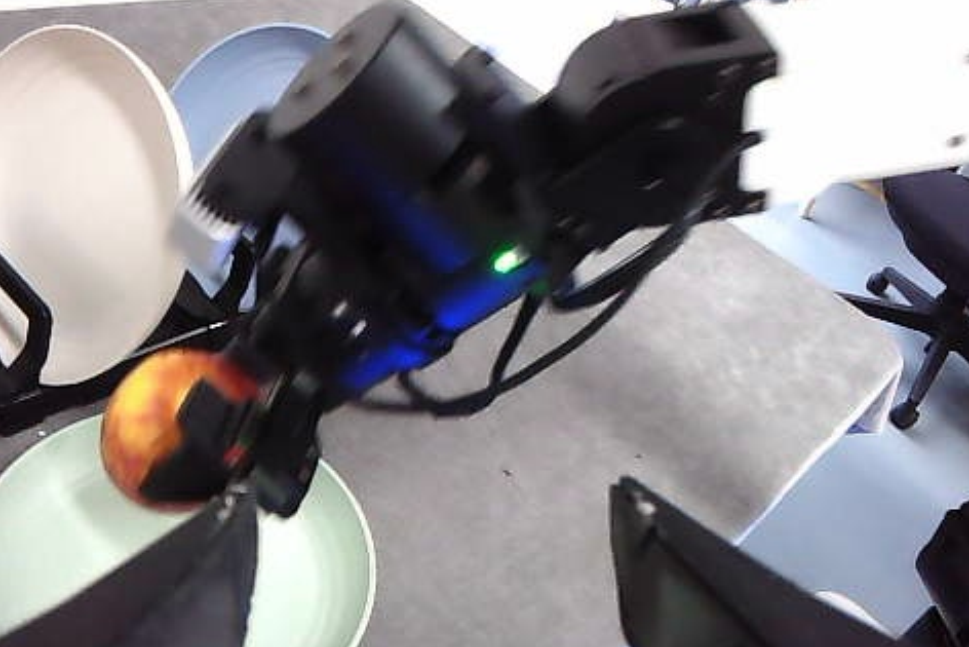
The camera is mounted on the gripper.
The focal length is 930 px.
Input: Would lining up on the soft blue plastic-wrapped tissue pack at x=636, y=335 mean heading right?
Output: Soft blue plastic-wrapped tissue pack not found
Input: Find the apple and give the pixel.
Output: x=171, y=426
